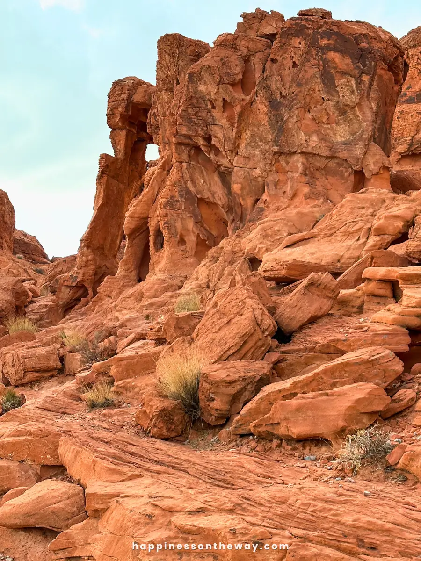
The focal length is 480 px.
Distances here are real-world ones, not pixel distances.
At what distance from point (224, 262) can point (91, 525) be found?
433 inches

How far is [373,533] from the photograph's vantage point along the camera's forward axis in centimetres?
346

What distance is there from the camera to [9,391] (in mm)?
9898

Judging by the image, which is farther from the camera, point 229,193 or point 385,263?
point 229,193

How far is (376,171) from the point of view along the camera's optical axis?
48.8 ft

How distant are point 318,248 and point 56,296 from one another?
56.4 ft

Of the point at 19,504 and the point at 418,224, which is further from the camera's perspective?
the point at 418,224

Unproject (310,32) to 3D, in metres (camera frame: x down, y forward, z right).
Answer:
(-8.22, 15.84, 3.32)

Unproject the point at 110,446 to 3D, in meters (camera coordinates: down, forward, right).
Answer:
(1.97, 5.71, -1.19)

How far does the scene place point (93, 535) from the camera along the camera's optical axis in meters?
4.32

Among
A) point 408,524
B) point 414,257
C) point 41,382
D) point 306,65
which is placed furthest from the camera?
point 306,65

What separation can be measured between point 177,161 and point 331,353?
1313 cm

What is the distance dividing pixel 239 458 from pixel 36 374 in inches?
314

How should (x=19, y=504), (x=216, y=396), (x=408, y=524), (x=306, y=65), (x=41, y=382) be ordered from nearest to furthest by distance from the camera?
(x=408, y=524), (x=19, y=504), (x=216, y=396), (x=41, y=382), (x=306, y=65)

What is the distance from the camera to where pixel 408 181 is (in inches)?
686

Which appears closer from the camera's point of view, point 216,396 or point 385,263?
point 216,396

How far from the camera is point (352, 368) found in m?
5.75

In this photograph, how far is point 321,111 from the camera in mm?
15562

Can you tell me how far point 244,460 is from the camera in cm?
511

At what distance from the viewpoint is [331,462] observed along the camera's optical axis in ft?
15.8

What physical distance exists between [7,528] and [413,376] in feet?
16.2

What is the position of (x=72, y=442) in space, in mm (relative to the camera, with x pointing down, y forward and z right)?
(1966, 5797, -1672)

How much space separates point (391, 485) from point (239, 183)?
13546mm
